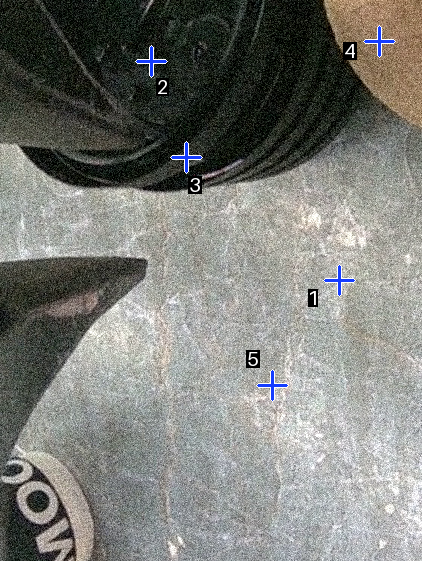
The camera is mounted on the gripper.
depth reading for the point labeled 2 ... 6 inches
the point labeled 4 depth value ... 4 inches
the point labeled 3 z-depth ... 6 inches
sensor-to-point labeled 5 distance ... 9 inches
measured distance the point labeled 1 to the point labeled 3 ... 3 inches
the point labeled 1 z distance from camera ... 8 inches
